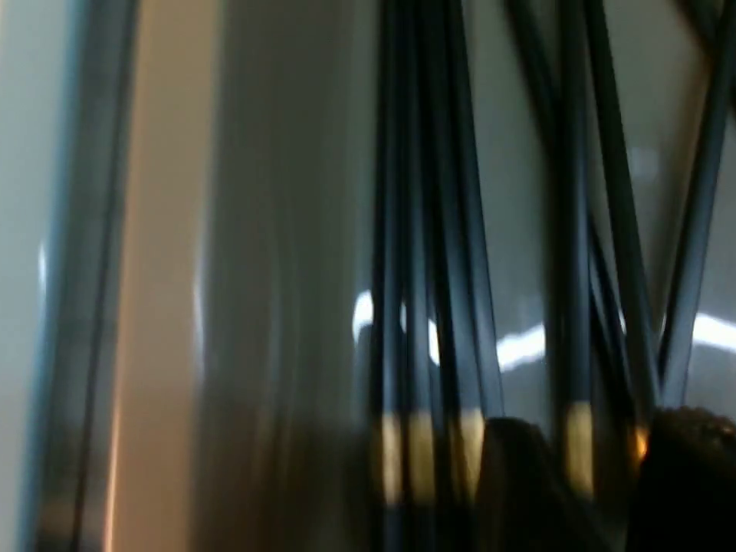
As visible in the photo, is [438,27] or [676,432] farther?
[438,27]

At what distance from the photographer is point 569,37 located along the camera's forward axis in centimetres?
17.6

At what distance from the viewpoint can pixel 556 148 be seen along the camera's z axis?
0.171m

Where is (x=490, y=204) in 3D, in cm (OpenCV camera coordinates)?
(2.9, -1.7, 16.7)

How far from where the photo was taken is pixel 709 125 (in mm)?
168

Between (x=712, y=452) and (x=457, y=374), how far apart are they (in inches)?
2.47

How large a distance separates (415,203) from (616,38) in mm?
67

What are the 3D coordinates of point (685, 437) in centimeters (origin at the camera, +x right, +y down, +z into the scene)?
(4.5, 2.3, 10.1)

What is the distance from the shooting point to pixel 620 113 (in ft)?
0.571

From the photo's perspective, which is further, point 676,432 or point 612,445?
point 612,445

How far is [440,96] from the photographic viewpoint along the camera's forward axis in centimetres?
16.6

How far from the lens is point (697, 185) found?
0.166 m

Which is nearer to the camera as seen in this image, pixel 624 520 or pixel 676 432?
pixel 676 432

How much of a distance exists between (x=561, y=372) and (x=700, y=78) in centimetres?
8.1

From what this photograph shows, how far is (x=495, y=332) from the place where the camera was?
0.160 m

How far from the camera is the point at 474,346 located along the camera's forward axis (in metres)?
0.156

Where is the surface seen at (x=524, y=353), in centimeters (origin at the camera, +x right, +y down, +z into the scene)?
(3.6, 1.8, 16.1)

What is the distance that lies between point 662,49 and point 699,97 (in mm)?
15

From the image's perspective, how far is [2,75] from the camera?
4.29 inches

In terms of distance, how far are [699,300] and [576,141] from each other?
46 mm

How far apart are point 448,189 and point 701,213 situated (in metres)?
0.058
